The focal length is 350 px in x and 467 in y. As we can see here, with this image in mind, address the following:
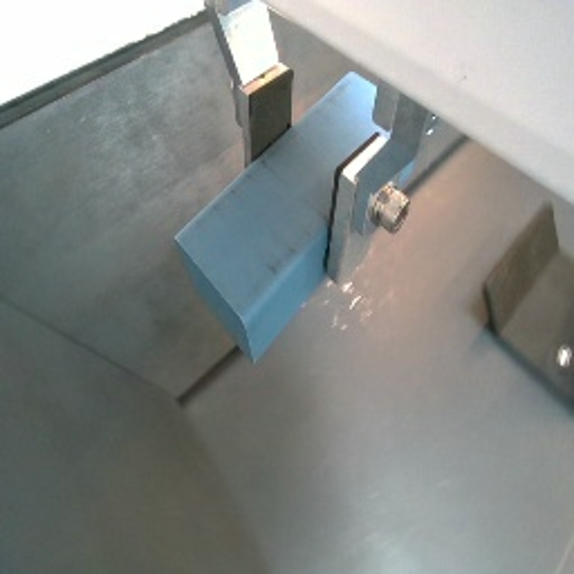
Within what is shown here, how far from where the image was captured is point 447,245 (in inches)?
14.83

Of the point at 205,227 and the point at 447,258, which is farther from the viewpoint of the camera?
the point at 447,258

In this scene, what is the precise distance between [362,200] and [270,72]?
5.8cm

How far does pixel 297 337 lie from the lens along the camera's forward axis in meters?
0.33

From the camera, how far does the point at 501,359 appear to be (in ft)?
1.02

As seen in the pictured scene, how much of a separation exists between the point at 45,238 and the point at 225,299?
0.21 m

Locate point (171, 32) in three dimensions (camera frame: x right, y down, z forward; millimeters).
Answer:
(-94, -167, 302)

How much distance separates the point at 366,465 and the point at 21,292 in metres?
0.28

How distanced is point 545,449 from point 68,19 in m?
0.49

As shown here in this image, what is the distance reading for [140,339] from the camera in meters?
0.28

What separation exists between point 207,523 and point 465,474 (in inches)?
7.67

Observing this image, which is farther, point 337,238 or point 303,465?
point 303,465

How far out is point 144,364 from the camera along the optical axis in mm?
286

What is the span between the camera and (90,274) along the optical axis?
0.27 meters

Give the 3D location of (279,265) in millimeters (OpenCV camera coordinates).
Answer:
(0, -6, 124)

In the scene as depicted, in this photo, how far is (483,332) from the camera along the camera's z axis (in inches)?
12.79

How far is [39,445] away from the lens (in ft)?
0.63

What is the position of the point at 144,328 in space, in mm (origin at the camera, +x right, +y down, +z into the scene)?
(-111, 24, 286)

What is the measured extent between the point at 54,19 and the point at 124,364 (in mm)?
243

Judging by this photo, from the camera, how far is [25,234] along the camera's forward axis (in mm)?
251

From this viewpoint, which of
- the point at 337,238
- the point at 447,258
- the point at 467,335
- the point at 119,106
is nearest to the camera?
the point at 337,238

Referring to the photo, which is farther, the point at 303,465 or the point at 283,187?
the point at 303,465

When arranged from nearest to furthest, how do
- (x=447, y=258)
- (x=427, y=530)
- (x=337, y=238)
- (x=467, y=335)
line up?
(x=337, y=238)
(x=427, y=530)
(x=467, y=335)
(x=447, y=258)
